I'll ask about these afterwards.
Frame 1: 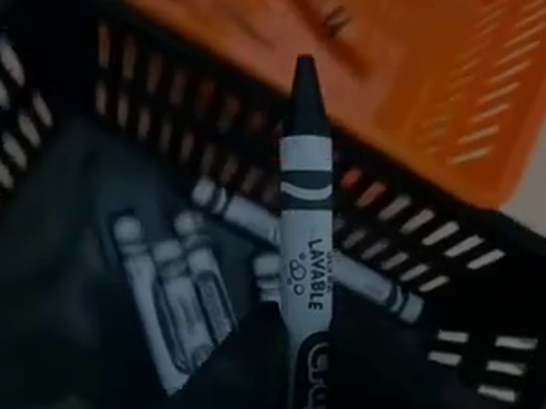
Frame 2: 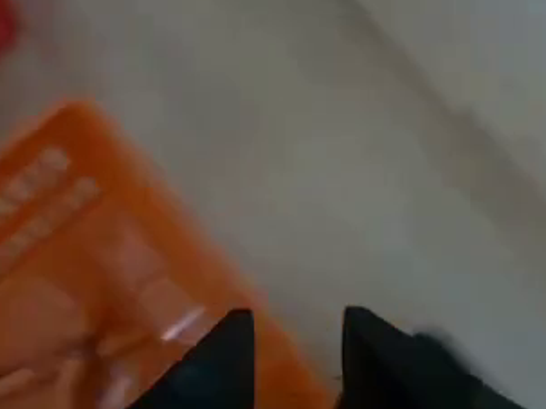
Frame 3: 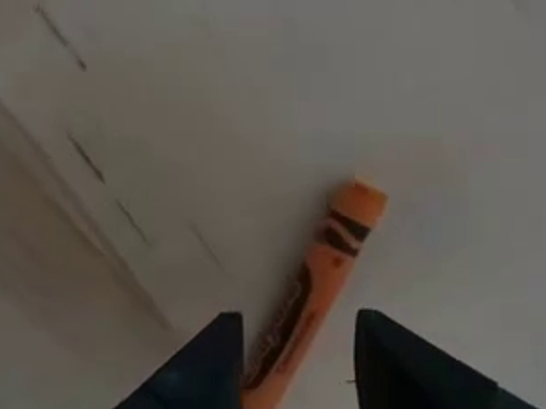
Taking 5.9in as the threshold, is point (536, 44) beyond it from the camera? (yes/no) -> No.
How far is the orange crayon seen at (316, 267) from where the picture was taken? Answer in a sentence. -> In camera coordinates, the orange crayon seen at (316, 267) has a depth of 4.6in.
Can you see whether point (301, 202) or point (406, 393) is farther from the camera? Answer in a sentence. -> Between point (301, 202) and point (406, 393), the more distant from the lens is point (301, 202).
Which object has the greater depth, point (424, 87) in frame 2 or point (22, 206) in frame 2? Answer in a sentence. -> Given point (424, 87) in frame 2 and point (22, 206) in frame 2, the farther one from the lens is point (424, 87) in frame 2.
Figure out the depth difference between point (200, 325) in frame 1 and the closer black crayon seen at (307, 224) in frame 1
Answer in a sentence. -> The additional distance from the camera to point (200, 325) in frame 1, beyond the black crayon seen at (307, 224) in frame 1, is 2.7in.
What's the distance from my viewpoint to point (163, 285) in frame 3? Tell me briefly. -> The depth at point (163, 285) in frame 3 is 4.6in.
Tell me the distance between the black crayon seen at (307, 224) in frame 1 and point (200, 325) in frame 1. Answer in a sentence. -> The black crayon seen at (307, 224) in frame 1 and point (200, 325) in frame 1 sit about 3.1in from each other.
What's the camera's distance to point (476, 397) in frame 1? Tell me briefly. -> The camera is separated from point (476, 397) in frame 1 by 2.7in.
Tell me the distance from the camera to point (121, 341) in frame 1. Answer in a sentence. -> Relative to the camera, point (121, 341) in frame 1 sits at a depth of 6.3in.
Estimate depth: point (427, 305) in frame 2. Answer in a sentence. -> Looking through the camera, point (427, 305) in frame 2 is about 7.8in away.
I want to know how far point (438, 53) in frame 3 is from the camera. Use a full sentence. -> The distance between the camera and point (438, 53) in frame 3 comes out to 4.5in.
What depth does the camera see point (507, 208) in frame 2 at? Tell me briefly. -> Point (507, 208) in frame 2 lies at roughly 8.1in from the camera.
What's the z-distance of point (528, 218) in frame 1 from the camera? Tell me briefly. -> Point (528, 218) in frame 1 appears at a camera distance of 8.0in.
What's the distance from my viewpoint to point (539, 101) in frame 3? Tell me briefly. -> Point (539, 101) in frame 3 lies at roughly 4.7in from the camera.
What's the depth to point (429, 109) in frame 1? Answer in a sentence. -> The photo places point (429, 109) in frame 1 at a depth of 7.7in.
